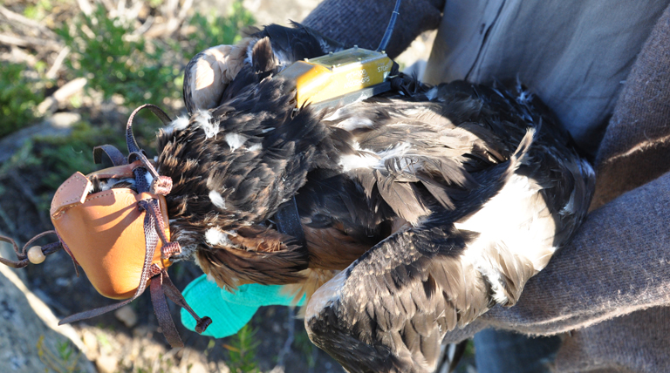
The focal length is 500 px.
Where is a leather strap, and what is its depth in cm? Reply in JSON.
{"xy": [164, 311], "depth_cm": 32.5}
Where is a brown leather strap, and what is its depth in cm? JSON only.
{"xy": [142, 278], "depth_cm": 31.6}
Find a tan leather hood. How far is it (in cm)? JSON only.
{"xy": [106, 232], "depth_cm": 30.0}
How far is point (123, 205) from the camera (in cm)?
30.2
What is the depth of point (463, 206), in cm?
33.9
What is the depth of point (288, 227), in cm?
34.3
